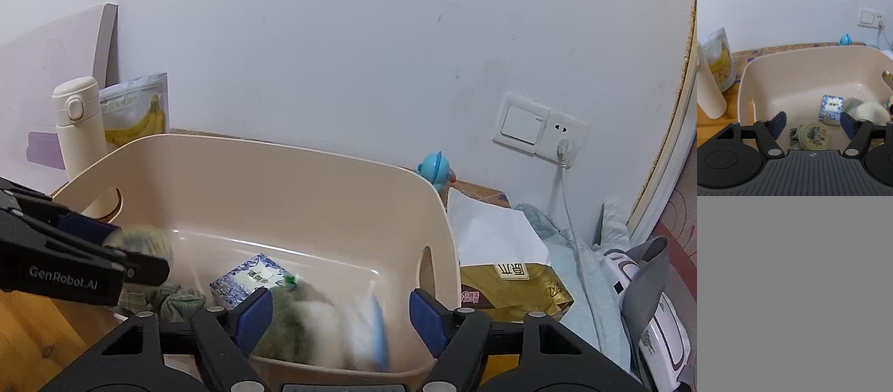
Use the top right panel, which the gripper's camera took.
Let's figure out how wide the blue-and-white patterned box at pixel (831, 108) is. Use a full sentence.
The breadth of the blue-and-white patterned box at pixel (831, 108) is about 4.6 cm.

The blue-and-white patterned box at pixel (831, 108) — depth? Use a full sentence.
The depth at the blue-and-white patterned box at pixel (831, 108) is 26.3 cm.

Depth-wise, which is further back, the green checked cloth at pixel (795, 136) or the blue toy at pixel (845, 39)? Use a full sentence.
Given the green checked cloth at pixel (795, 136) and the blue toy at pixel (845, 39), the farther one from the lens is the blue toy.

